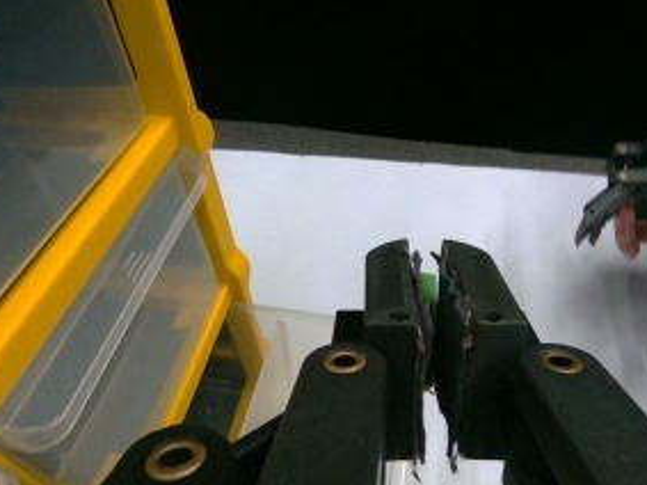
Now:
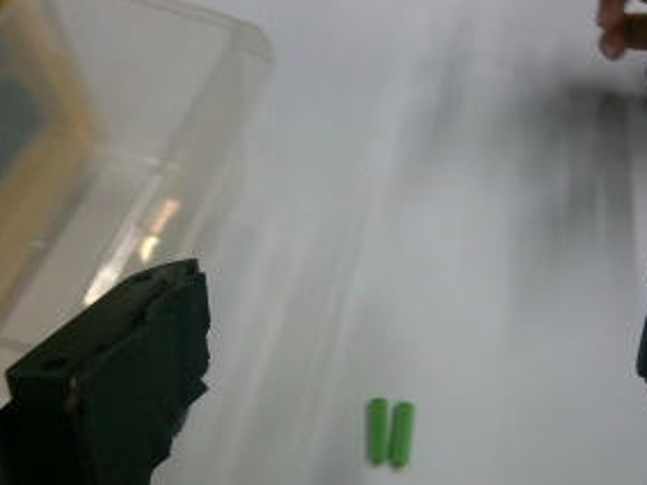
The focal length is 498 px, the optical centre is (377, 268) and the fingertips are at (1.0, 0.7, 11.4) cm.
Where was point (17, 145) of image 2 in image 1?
[237, 400]
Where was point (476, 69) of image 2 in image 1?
[528, 269]
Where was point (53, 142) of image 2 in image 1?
[248, 396]
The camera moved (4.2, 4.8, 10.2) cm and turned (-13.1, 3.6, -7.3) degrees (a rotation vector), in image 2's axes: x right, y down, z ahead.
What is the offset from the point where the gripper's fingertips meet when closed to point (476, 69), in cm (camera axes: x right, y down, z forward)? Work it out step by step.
Same point in image 1: (528, 269)
Lens distortion: small
Corrected for the turn = (528, 269) rotated by (13.1, -3.6, 7.3) degrees = (503, 172)
Parallax in y = 172 - 69 = 103 px
Pixels from centre = 172 - 268 = -96 px
Depth = (focal length · move down - pixels from centre · move ahead) / parallax = (498 · 4.8 - (-96) · 10.2) / 103 = (2390.4 - (-979.2)) / 103 = 3369.6 / 103 = 32.7 cm
Right of the camera = (x - centre x) · depth / focal length = (476 - 377) · 32.7 / 498 = 6.5 cm
Down from the camera = (y - centre y) · depth / focal length = (69 - 268) · 32.7 / 498 = -13.1 cm
From the fingertips = (right, down, depth) - fingertips = (6.5, -13.1, 32.7) - (1.0, 0.7, 11.4) = (5.5, -13.8, 21.3) cm
Would the fingertips close on that exact spot? no
